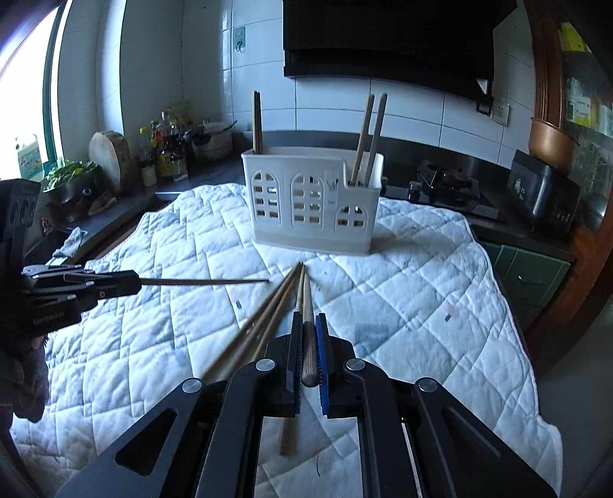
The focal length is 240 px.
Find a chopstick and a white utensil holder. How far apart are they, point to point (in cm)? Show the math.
Chopstick: pixel (379, 113), depth ≈ 19.2 cm
White utensil holder: pixel (303, 203), depth ≈ 32.0 cm
Difference across the image ≈ 10.1 cm
Depth difference = 32.0 - 19.2 = 12.8 cm
Straight-line distance = √(difference across the image² + depth difference²) = √(10.1² + 12.8²) = 16.3 cm
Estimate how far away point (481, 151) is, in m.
0.78
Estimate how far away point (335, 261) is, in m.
0.34
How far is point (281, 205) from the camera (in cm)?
33.1
